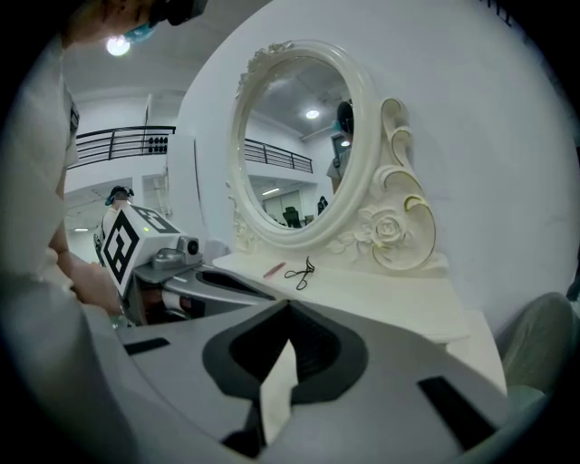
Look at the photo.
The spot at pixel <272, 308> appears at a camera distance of 95 millimeters.
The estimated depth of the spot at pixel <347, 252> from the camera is 281 millimeters.
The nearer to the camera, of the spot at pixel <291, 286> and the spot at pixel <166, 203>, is the spot at pixel <291, 286>.
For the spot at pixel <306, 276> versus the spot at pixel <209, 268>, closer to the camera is the spot at pixel <209, 268>.
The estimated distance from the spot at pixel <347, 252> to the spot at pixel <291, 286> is 140 millimeters.
